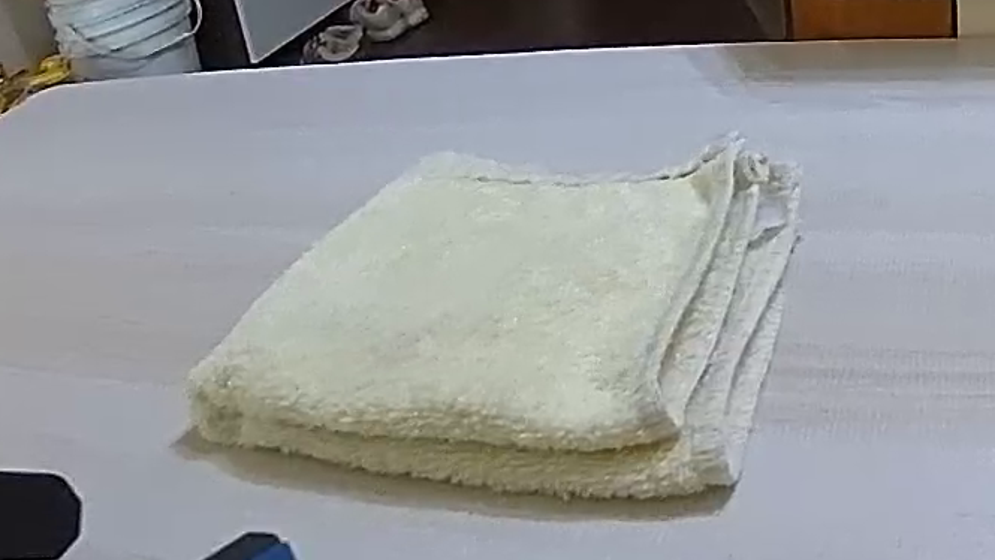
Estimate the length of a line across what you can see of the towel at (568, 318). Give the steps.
Physical size ≈ 15.3 cm
Edges: (243, 318), (777, 318)
Size in the image = 777 - 243 = 534 px
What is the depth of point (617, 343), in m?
0.278
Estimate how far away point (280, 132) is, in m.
0.493
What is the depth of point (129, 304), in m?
0.371
